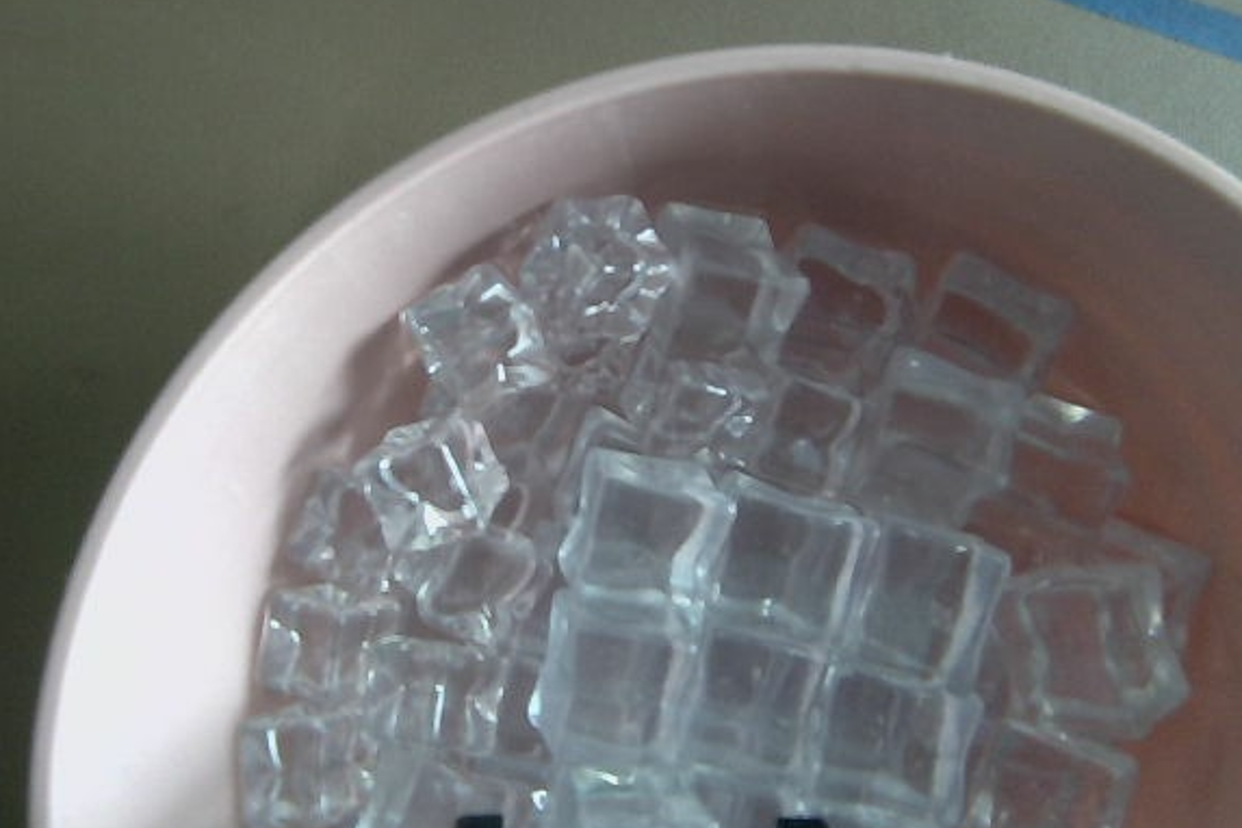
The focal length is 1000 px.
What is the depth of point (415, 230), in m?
0.146
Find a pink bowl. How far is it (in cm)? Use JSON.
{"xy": [928, 154], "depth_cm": 15.1}
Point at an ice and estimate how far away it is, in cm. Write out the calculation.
Location: (1000, 328)
Edges: (934, 292), (1050, 354)
Apparent span = √((1050 − 934)² + (354 − 292)²) = 132 px
Physical span ≈ 2.3 cm
Depth = focal length × physical span ÷ apparent span = 1000 × 2.3 ÷ 132 = 17.4 cm
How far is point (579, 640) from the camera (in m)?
0.171
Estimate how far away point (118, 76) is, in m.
0.225
